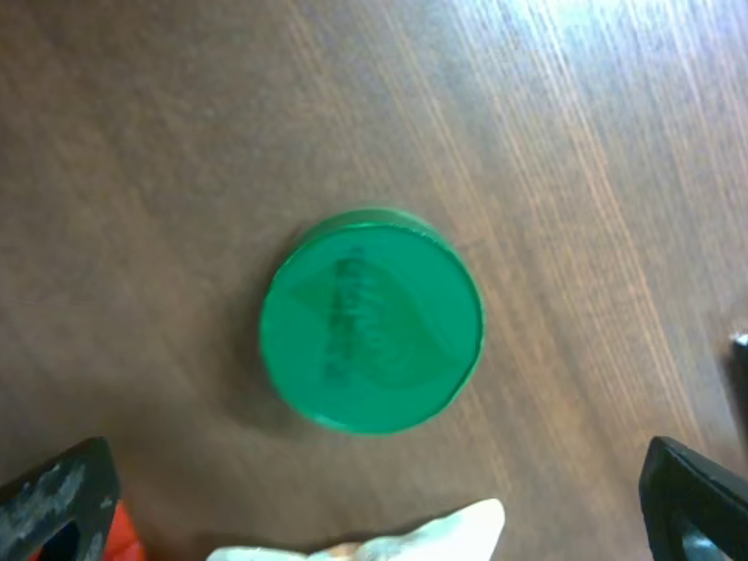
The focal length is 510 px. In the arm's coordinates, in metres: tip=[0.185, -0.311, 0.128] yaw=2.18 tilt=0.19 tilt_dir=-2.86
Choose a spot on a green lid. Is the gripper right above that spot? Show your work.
Green lid: pixel (373, 321)
Where the gripper would land: (372, 350)
Offset right in the picture ≈ 0.000 m
Offset up in the picture ≈ 0.009 m
Picture right, in the arm's axes = (cos(yaw), sin(yaw)) = (cos(2.18), sin(2.18)) = (-0.572, 0.820)
Picture up, in the arm's axes = (-sin(yaw), cos(yaw)) = (-0.820, -0.572)
Move = offset right * picture right + offset up * picture up = 0.000 * (-0.572, 0.820) + 0.009 * (-0.820, -0.572) = (-0.007, -0.005) m
New position = tip + move = (0.185, -0.311) + (-0.007, -0.005) = (0.178, -0.316) m
Distance to move = sqrt((-0.007)^2 + (-0.005)^2) = 0.009 m
Lined up (within 0.02 m)? 0.009 < 0.02, so yes
